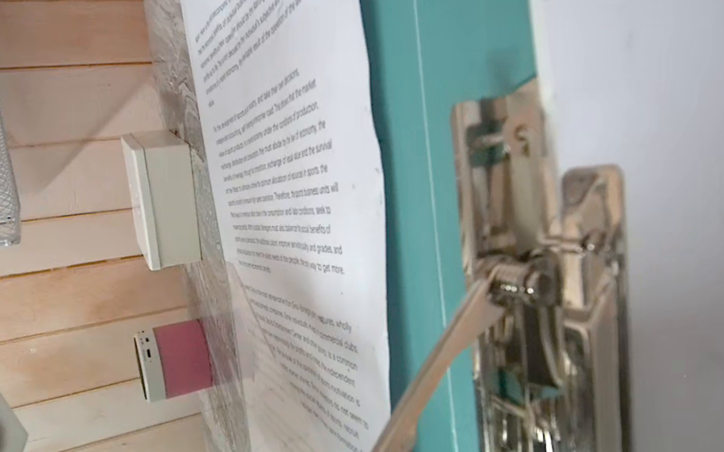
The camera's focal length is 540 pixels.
direct distance the folder @ (437, 156)–the spot at (641, 225) ... 0.05 m
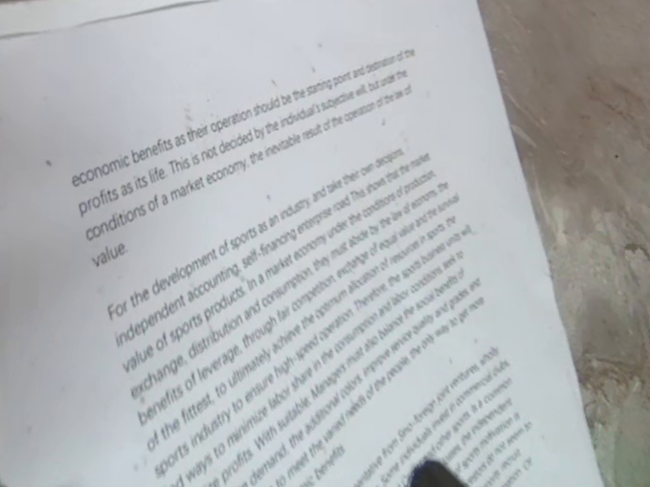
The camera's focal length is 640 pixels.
direct distance the spot at (96, 418)–the spot at (399, 277) ... 0.12 m
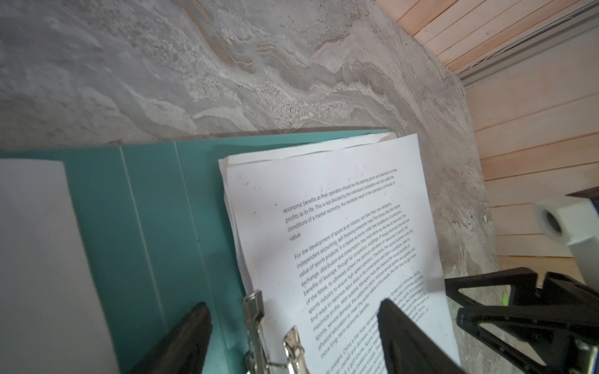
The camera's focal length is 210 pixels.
direct distance the spot at (295, 114)–the metal spine clip @ (256, 311) ... 0.12 m
